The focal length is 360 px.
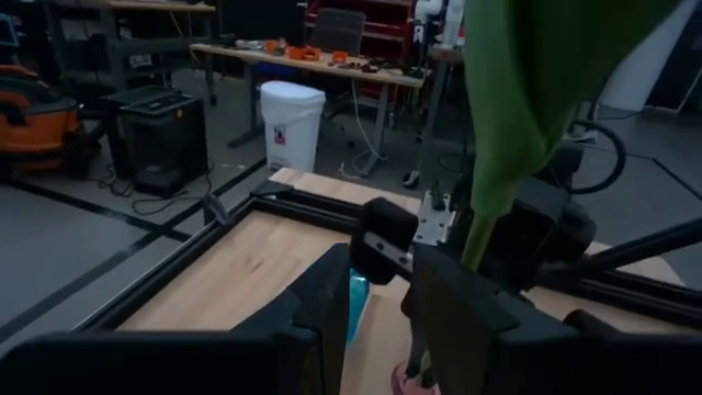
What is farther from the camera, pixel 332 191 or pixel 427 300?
pixel 332 191

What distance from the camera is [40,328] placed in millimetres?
1309

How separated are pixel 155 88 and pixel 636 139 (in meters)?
5.518

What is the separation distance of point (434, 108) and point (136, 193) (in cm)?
208.1

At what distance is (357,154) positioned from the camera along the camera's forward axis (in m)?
3.094

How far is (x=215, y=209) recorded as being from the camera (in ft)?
1.841

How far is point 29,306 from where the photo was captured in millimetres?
1390

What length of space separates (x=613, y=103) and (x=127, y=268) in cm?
674.3

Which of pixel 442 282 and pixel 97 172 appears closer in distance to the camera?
pixel 442 282

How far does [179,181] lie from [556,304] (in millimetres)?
2261

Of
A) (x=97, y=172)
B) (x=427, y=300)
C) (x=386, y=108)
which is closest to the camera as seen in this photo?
(x=427, y=300)

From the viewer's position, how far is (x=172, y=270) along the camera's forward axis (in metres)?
0.461

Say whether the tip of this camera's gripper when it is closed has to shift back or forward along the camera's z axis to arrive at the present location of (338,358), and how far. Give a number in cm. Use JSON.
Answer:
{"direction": "back", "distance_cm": 2.9}

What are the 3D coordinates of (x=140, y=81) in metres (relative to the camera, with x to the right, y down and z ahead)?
(-1.990, -1.117, 3.300)

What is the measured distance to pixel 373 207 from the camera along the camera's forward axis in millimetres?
257

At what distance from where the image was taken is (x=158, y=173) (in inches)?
86.54

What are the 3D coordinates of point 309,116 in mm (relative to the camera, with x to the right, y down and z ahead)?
(-296, -573, 2424)

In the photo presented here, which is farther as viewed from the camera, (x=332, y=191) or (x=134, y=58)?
(x=134, y=58)

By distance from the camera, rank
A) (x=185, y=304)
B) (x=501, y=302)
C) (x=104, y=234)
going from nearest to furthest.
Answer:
(x=501, y=302)
(x=185, y=304)
(x=104, y=234)

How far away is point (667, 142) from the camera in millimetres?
4661

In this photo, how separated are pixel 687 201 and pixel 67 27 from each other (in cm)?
550.8

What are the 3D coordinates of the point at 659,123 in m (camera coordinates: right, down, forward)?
(4.618, -1.168, 5.296)

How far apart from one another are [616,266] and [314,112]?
7.090 ft

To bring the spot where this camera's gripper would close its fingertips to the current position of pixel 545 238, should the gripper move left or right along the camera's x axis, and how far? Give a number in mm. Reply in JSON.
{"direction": "right", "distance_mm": 109}

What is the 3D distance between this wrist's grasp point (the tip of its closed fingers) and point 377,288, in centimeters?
39.4

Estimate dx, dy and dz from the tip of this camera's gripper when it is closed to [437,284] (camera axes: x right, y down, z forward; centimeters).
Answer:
(1.0, 0.1, -2.5)

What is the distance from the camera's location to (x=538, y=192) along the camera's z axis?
22.5 centimetres
